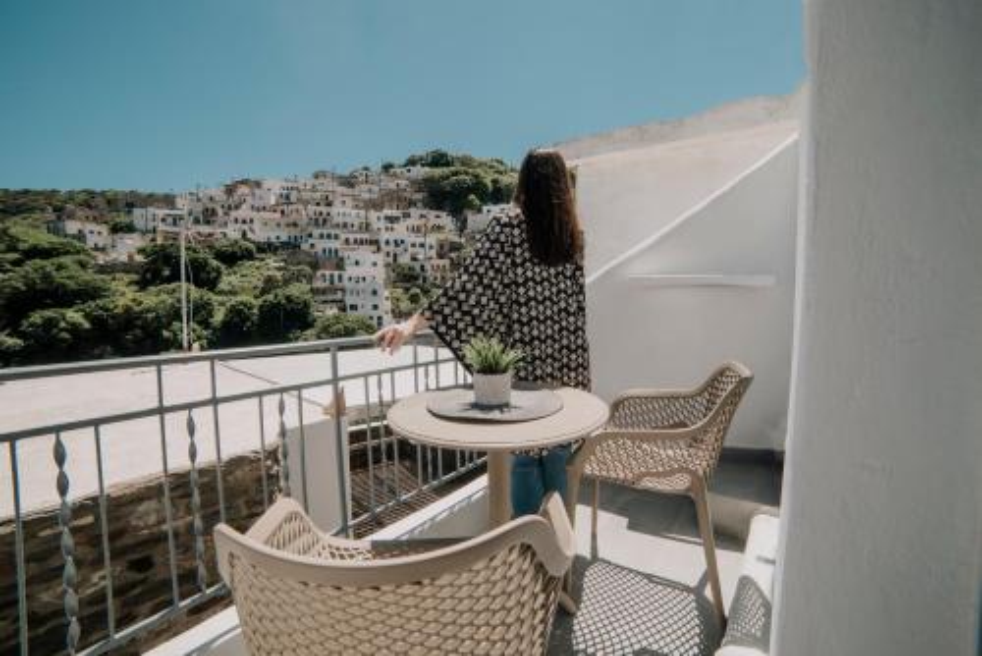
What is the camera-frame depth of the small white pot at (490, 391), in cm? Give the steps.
Edges: (472, 389), (511, 389)
Actual size parallel to the image plane ≈ 13.3 cm
Apparent size = 511 - 472 = 39 px
Focal length ≈ 520 px
Distance from the camera = focal length * actual size / apparent size = 520 * 13.3 / 39 = 177.3 cm
